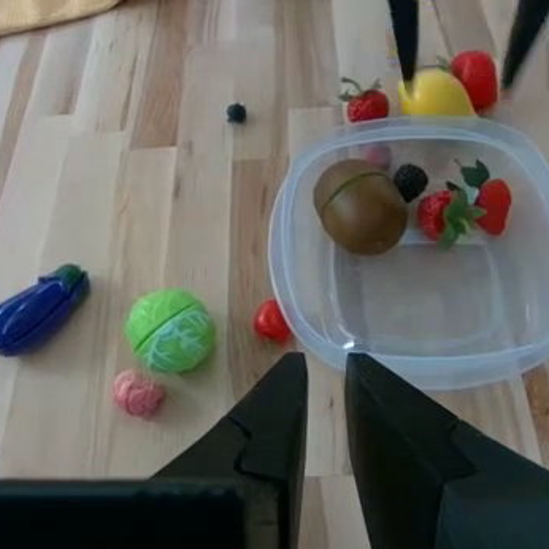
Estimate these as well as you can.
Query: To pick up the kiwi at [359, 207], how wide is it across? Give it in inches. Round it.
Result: 2
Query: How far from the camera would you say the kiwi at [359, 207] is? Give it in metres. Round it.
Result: 0.32
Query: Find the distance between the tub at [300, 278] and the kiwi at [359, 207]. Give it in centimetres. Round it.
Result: 6
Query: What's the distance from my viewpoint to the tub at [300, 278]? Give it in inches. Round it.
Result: 13
